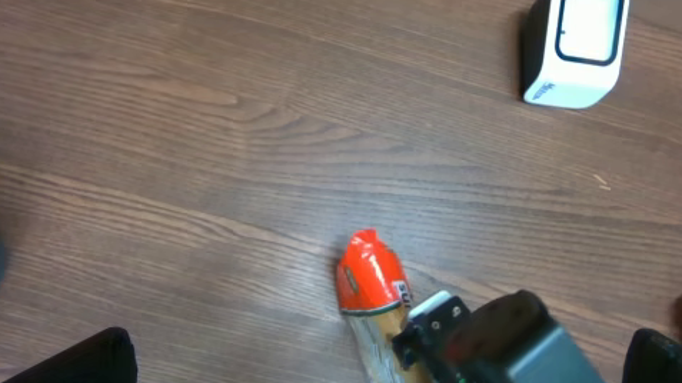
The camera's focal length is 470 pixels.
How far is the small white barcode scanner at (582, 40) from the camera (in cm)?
49.3
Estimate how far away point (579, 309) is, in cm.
48.8
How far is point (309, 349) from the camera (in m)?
0.43
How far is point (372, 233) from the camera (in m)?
0.42
